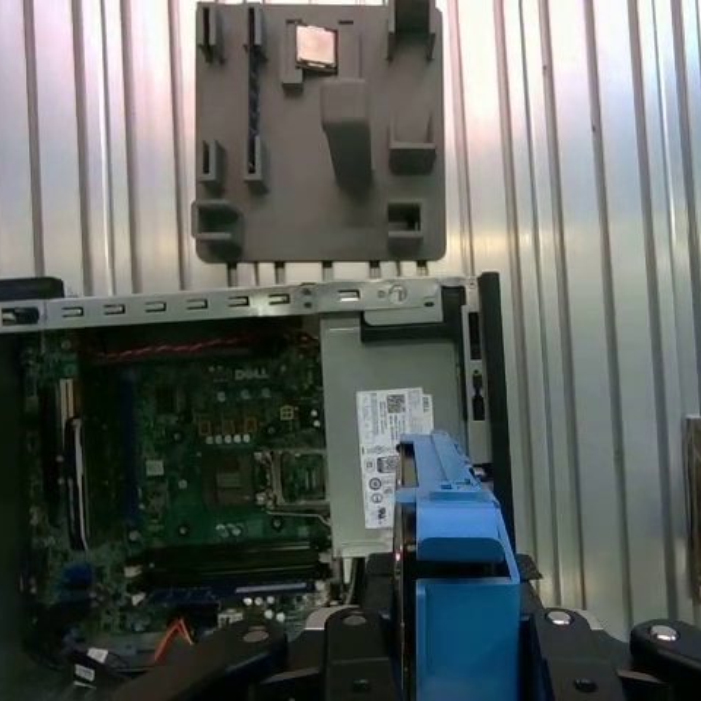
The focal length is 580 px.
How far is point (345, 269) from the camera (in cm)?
48.7
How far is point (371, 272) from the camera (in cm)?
48.9
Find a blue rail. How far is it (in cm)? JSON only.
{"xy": [449, 542], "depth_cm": 12.0}
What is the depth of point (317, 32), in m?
0.474
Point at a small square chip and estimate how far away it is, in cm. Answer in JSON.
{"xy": [313, 48], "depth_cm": 47.4}
